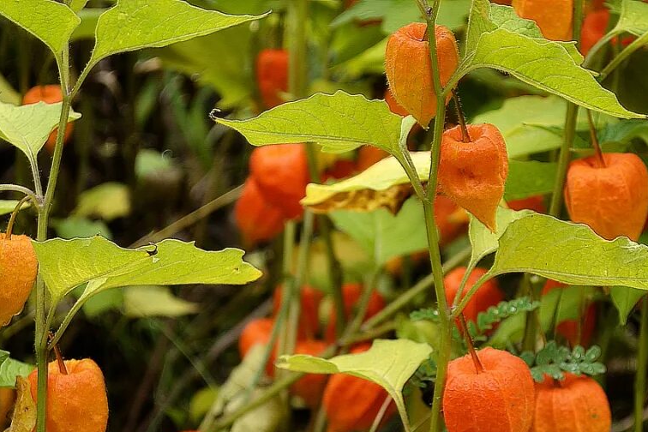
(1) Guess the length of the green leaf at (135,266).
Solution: ~7.9 cm
